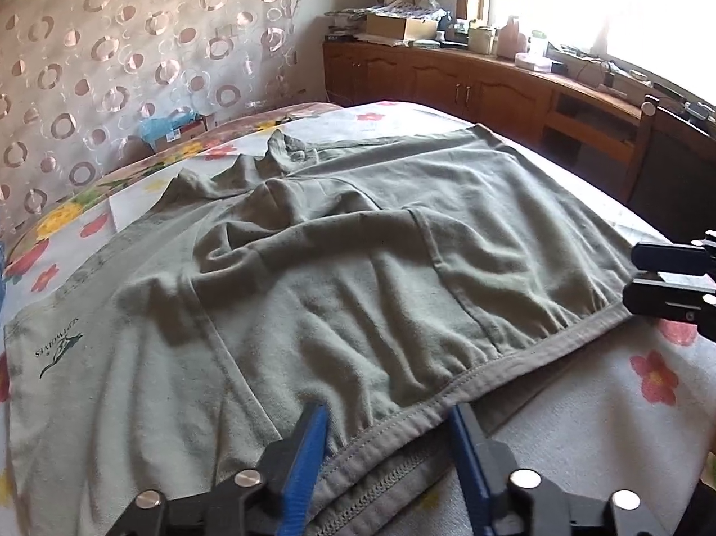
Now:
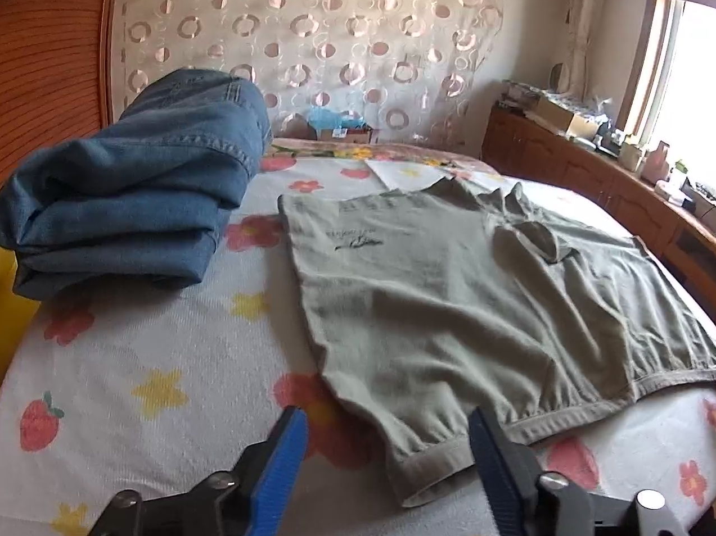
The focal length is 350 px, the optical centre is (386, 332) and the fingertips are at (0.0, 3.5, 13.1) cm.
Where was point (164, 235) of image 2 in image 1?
out of view
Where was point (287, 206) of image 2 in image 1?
[7, 338]
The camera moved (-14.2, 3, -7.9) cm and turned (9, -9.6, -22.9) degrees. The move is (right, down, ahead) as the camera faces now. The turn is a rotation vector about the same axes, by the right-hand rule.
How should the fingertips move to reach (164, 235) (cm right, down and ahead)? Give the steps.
Same point in image 1: out of view, so can't triangulate
Depth by eye ≈ 16.4 cm
Right of the camera ≈ -12.6 cm
Down from the camera ≈ -5.5 cm
Offset = (right, down, depth) - fingertips = (-12.6, -5.5, 16.4) - (0.0, 3.5, 13.1) = (-12.6, -9.0, 3.3) cm
Is that point where the fingertips would close? no
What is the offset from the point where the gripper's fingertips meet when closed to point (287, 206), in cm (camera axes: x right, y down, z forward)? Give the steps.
Same point in image 1: (7, 338)
Lens distortion: too large to triangulate
Depth by eye ≈ 25.5 cm
Right of the camera ≈ -7.9 cm
Down from the camera ≈ -9.9 cm
Offset = (right, down, depth) - fingertips = (-7.9, -9.9, 25.5) - (0.0, 3.5, 13.1) = (-7.9, -13.4, 12.4) cm
Is that point where the fingertips would close? no
